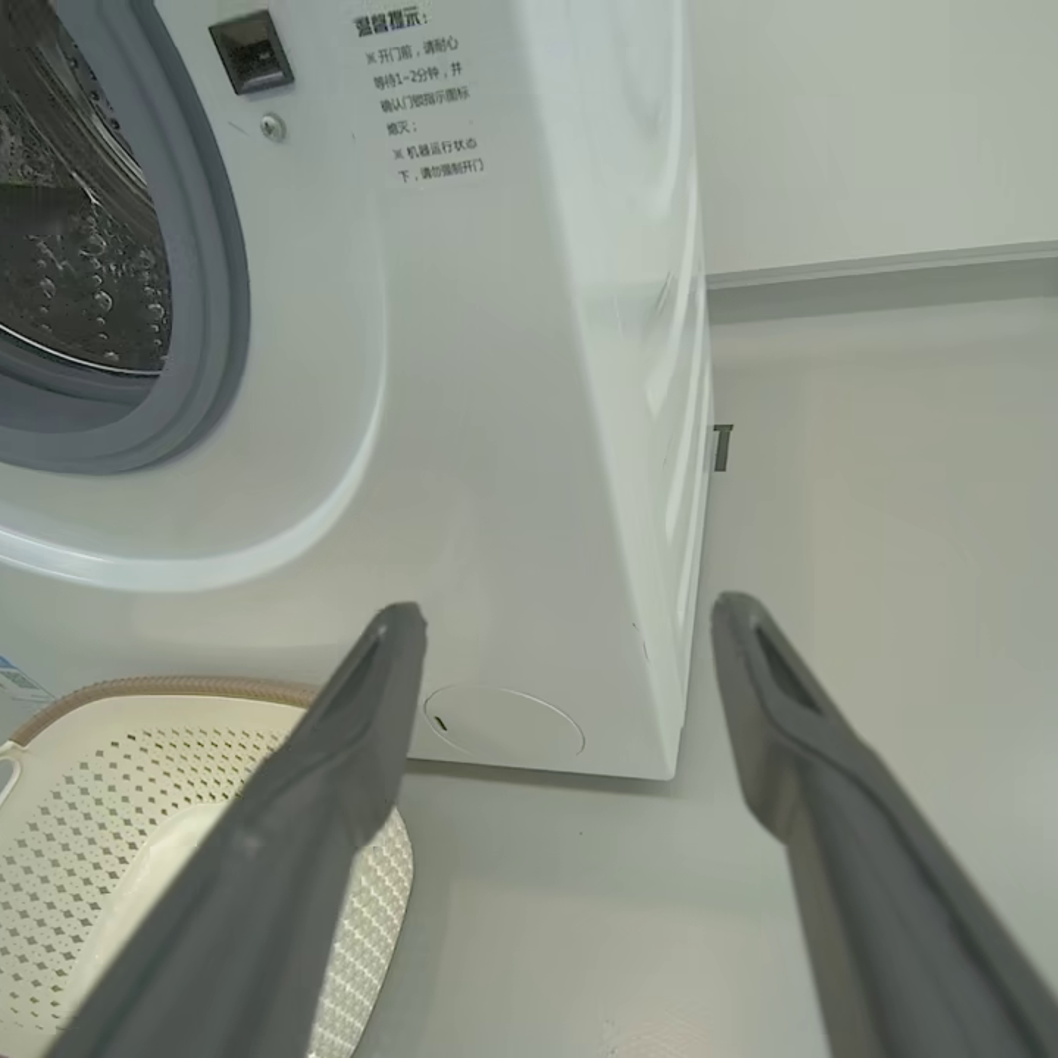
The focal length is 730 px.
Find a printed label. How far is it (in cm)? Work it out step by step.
Location: (426, 141)
Endpoints: (369, 101), (481, 86)
Apparent size = √((481 - 369)² + (101 - 86)²) = 113 px
True size ≈ 3.5 cm
Depth = focal length · true size / apparent size = 730 · 3.5 / 113 = 22.6 cm
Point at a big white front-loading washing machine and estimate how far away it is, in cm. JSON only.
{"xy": [282, 401], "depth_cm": 33.9}
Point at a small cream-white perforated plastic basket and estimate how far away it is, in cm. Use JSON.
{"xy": [132, 758], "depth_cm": 54.2}
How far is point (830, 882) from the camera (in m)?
0.07
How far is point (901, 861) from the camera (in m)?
0.07
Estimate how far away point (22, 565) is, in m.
0.46
